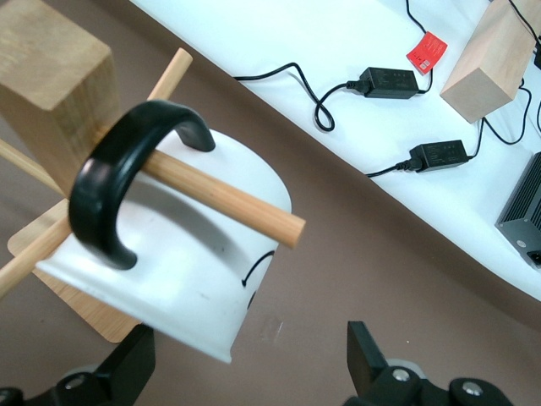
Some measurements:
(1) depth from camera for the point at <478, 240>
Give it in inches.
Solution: roughly 23.7 in
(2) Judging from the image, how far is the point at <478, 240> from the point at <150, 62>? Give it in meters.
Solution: roughly 0.629 m
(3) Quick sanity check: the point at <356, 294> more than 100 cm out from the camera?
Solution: no
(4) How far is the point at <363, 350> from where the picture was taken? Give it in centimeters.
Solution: roughly 12.2 cm
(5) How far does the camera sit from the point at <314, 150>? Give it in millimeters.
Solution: roughly 510 mm
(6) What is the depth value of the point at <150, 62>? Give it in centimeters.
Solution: roughly 45.4 cm
